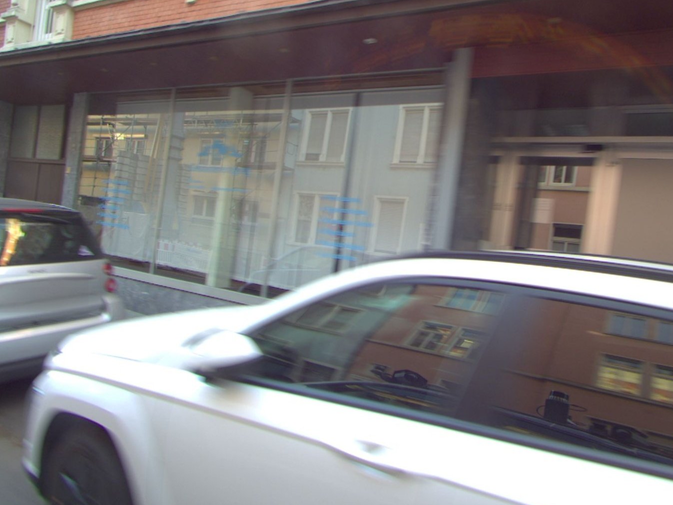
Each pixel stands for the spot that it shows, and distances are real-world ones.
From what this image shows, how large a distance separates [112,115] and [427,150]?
637cm

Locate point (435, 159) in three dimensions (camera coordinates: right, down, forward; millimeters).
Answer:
(1049, -939, 5132)

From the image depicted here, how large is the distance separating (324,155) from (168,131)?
101 inches

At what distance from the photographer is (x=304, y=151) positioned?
690 cm

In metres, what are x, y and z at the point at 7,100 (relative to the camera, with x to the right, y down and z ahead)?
(-6.49, -2.90, 10.44)

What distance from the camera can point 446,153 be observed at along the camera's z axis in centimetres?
474

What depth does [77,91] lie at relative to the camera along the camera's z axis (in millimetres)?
8759

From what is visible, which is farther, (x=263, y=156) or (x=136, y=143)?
(x=136, y=143)

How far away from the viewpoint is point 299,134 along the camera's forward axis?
22.9 feet

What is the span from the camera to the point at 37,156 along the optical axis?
34.1ft

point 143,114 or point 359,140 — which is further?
point 143,114

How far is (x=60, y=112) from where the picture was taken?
1008 cm

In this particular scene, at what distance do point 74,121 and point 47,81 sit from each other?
2.33 ft

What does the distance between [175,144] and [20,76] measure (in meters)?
2.55

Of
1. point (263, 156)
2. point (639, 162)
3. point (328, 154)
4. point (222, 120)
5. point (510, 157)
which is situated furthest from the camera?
point (222, 120)

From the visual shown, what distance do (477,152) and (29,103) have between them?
30.5 ft

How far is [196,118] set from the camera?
26.7 feet

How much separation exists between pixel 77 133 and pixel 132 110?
974 millimetres

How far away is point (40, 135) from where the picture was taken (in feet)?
33.9

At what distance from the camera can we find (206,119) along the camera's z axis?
802 cm

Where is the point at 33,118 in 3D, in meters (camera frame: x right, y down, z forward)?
(-6.09, -2.60, 10.61)

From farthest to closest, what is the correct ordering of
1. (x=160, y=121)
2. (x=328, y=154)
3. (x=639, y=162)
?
(x=160, y=121)
(x=328, y=154)
(x=639, y=162)

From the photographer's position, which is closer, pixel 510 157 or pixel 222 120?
pixel 510 157
